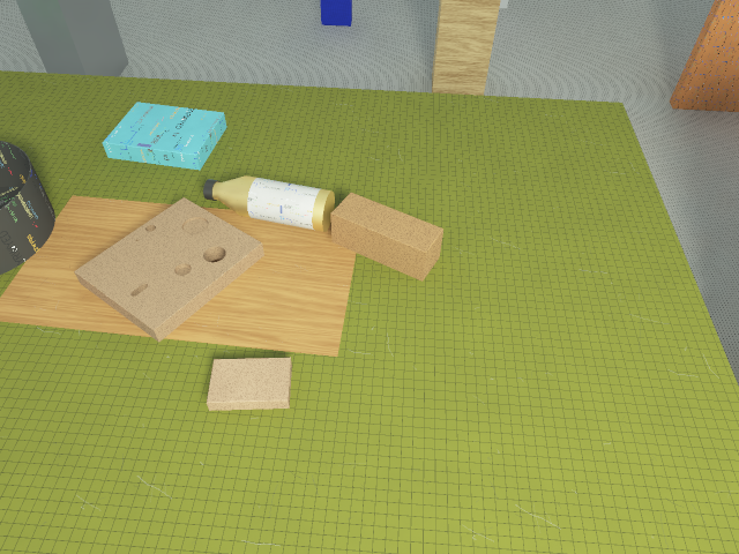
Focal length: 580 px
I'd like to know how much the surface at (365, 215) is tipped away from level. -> 0°
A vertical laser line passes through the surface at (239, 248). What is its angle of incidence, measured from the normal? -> 0°
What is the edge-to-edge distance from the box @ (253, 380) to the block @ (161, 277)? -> 3.2 inches
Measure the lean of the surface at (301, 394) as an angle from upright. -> 90°
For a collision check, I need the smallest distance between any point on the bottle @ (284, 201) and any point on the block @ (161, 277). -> 0.7 inches
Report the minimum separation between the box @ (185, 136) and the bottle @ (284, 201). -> 3.0 inches
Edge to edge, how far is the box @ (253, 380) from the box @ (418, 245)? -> 7.7 inches
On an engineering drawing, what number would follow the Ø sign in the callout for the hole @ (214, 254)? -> 1.2 inches
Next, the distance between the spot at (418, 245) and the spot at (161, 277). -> 13.0 inches
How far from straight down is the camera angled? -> 42°
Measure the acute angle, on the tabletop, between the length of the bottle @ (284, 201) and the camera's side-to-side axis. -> 14°
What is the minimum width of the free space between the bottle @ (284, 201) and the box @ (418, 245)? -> 0.5 inches
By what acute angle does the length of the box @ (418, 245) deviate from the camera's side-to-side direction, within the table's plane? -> 30°
